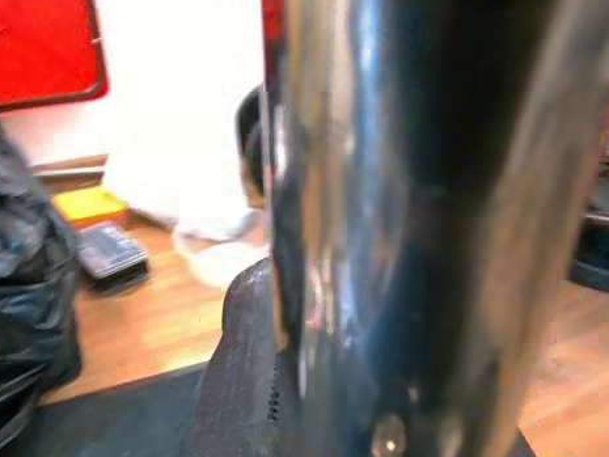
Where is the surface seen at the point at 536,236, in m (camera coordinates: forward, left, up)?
(0.089, -0.037, -0.001)

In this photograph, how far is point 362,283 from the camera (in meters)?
0.095

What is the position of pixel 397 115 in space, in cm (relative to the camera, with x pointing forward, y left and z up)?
(8.5, -1.4, 1.8)

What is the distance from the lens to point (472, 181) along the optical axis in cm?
8.5

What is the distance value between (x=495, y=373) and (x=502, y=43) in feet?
0.180

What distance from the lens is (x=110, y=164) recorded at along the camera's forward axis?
3.063 ft

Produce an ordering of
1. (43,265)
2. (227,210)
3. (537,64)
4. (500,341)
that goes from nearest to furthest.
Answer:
(537,64) < (500,341) < (43,265) < (227,210)

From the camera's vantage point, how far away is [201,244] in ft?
2.922

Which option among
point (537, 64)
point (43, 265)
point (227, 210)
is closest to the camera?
point (537, 64)

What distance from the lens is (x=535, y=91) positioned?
76 mm

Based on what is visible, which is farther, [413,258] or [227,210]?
[227,210]

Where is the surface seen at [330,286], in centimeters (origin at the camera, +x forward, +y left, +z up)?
(9.8, -0.5, -1.0)

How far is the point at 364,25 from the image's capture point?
0.085 metres

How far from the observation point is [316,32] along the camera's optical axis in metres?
0.090

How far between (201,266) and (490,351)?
2.507ft

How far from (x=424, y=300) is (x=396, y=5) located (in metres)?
0.047

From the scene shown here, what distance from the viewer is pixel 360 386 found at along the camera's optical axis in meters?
0.098

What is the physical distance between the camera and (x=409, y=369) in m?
0.095

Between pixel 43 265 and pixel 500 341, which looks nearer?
pixel 500 341

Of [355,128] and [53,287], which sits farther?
[53,287]
